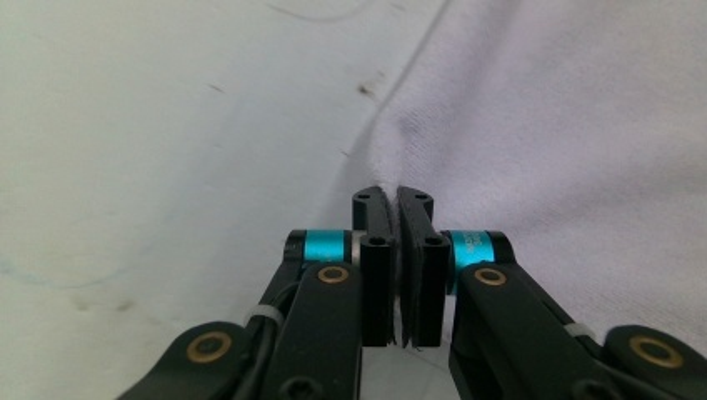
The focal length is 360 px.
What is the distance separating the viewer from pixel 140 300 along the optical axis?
12.2 centimetres

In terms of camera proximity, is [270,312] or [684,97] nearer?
[270,312]

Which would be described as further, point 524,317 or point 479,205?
point 479,205

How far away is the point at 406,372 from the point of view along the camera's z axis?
0.12 metres

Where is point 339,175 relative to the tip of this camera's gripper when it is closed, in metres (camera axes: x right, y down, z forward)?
(-0.015, -0.016, 0.019)

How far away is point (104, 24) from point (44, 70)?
2.9cm

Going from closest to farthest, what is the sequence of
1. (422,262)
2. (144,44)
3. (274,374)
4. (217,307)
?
(274,374) < (422,262) < (217,307) < (144,44)

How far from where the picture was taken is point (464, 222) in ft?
0.40

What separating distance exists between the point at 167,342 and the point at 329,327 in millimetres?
88

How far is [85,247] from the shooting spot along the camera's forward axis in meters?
0.13

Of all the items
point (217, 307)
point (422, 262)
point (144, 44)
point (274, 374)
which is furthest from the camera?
point (144, 44)

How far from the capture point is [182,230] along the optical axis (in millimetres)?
128

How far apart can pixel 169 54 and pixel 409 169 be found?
0.10 m

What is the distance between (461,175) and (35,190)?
0.15 meters

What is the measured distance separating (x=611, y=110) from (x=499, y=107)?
1.69 inches

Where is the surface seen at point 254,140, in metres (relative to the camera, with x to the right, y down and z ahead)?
(-0.037, -0.022, 0.135)

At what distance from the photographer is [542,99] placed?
5.47 inches

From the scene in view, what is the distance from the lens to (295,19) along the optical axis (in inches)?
5.79

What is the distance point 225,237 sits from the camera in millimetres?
127

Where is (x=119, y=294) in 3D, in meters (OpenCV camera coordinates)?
(-0.080, 0.032, 0.122)

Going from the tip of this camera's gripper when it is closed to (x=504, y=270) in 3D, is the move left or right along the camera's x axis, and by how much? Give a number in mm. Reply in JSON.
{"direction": "right", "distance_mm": 21}

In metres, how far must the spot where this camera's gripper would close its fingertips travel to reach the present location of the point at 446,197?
0.03

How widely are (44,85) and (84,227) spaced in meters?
0.06

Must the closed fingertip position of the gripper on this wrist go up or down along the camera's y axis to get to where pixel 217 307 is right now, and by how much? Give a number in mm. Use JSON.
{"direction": "down", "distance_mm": 29}

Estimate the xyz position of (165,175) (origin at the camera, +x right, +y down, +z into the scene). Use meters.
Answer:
(-0.069, -0.009, 0.132)

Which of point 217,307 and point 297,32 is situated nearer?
point 217,307

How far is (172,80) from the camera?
140mm
